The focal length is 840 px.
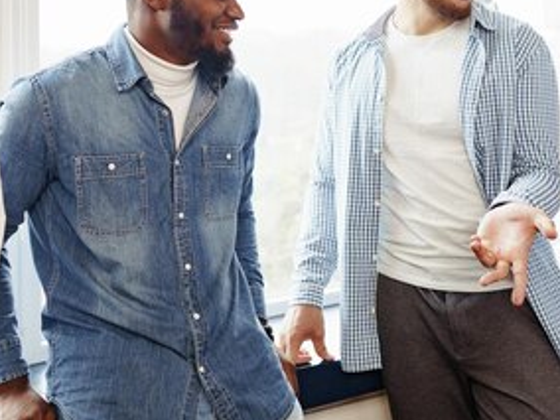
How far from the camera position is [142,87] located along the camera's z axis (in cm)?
135

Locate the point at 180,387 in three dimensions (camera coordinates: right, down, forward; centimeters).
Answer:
(-15, 27, 129)

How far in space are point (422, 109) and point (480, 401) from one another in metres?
0.59

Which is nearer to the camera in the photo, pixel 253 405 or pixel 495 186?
pixel 253 405

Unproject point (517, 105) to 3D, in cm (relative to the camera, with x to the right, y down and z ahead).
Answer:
(46, -20, 162)

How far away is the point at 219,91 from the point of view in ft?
4.73

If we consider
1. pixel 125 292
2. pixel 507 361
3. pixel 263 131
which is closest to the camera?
pixel 125 292

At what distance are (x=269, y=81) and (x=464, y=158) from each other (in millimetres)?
604

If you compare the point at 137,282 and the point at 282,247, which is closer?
the point at 137,282

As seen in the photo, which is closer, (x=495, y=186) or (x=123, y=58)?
(x=123, y=58)

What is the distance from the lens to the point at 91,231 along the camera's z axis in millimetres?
1296

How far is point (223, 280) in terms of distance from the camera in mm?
1383

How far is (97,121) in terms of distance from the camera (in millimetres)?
1318

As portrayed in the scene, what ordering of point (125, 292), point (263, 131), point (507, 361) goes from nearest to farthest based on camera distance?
point (125, 292) → point (507, 361) → point (263, 131)

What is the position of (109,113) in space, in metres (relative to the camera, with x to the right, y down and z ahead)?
(-0.27, -0.15, 1.33)

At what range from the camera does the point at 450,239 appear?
167 cm

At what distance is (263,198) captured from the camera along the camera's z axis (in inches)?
81.7

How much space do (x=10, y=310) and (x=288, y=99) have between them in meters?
0.99

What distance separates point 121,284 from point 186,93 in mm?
347

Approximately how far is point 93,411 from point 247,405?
24 centimetres

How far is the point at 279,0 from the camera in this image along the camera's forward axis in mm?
2065

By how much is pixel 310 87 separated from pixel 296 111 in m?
0.08

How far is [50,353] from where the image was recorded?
53.1 inches
